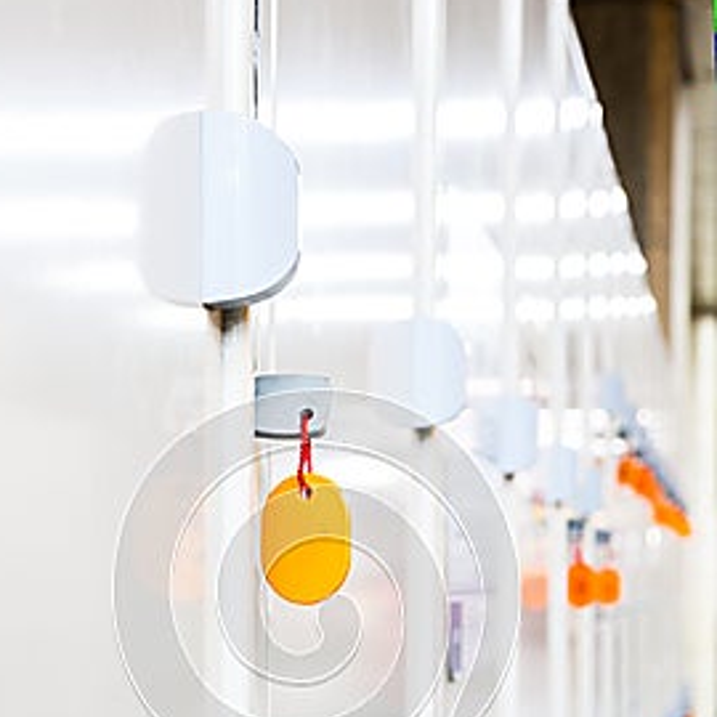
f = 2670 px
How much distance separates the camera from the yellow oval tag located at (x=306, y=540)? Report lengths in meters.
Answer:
1.20
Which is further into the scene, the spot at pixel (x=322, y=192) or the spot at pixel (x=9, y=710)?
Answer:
spot at pixel (x=322, y=192)
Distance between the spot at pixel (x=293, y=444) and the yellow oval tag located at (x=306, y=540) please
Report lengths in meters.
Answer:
0.07
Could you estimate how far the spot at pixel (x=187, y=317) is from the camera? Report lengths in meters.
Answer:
1.15
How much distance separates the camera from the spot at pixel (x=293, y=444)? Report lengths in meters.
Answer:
1.25
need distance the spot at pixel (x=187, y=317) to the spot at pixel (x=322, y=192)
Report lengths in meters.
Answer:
0.17
